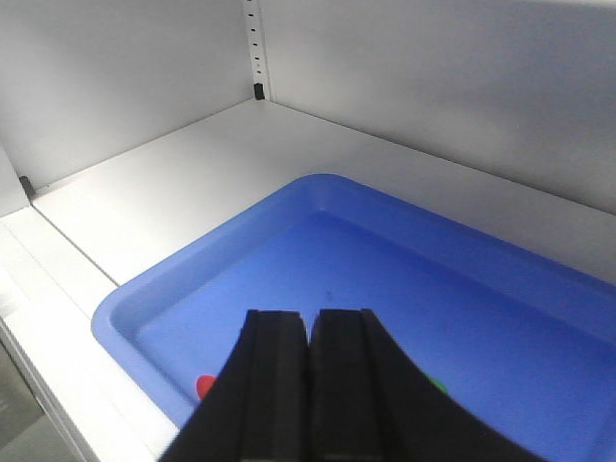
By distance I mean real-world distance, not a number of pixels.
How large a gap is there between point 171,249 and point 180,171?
0.15 meters

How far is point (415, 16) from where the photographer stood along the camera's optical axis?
1.683ft

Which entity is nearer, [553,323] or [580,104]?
[553,323]

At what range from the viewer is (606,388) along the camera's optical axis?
1.024 feet

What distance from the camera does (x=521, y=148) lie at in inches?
19.73

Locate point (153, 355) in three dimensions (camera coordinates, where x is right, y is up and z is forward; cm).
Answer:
(-11.0, -8.9, 36.0)

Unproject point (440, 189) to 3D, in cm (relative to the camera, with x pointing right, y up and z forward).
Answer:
(13.6, 4.3, 51.2)

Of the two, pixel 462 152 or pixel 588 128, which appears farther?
pixel 462 152

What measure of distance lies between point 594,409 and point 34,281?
17.23 inches

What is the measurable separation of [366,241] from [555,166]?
0.20 metres

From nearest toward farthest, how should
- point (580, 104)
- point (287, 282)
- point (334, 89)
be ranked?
point (287, 282), point (580, 104), point (334, 89)

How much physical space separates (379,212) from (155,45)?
1.222ft

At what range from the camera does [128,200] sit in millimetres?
541

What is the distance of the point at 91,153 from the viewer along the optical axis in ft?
2.00

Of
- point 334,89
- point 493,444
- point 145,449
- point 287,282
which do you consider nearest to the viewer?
point 493,444

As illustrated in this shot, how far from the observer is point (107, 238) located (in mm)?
487

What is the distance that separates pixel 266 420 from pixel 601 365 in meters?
0.32

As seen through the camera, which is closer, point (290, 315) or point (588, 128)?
point (290, 315)

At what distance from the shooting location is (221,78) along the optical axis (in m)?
0.71

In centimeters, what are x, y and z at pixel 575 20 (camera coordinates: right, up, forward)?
(22.3, 17.6, 41.3)

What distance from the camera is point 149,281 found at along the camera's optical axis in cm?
38.3

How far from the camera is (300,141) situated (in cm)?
62.6
